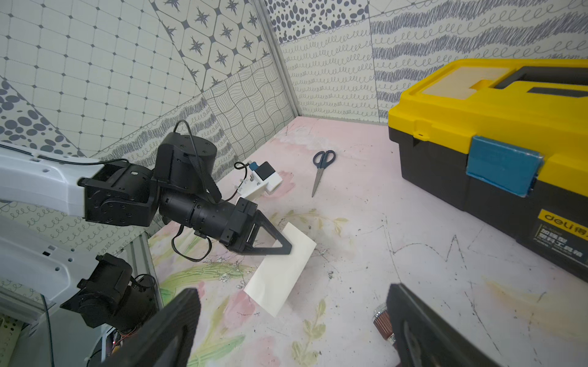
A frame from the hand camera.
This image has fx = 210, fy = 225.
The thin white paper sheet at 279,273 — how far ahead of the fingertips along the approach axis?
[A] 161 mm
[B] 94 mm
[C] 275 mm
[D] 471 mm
A

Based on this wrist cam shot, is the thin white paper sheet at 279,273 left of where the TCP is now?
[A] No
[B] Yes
B

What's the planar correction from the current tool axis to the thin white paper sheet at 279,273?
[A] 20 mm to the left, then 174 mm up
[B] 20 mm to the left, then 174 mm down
B

